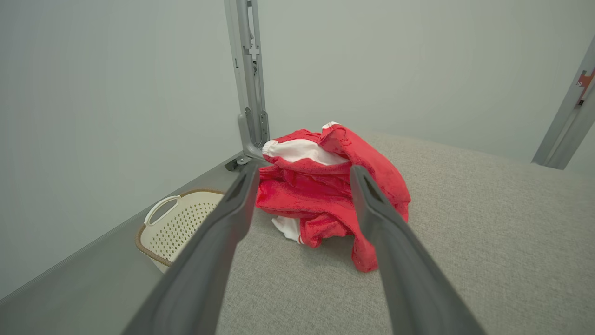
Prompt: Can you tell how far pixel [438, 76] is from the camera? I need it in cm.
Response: 66.6 centimeters

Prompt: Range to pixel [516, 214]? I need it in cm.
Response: 27.5 centimeters

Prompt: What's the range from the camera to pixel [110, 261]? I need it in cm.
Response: 61.0 centimeters

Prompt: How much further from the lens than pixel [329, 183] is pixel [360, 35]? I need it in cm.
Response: 48.0 centimeters

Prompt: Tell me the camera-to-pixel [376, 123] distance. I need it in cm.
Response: 82.4 centimeters

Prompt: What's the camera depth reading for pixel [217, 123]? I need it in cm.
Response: 88.3 centimeters

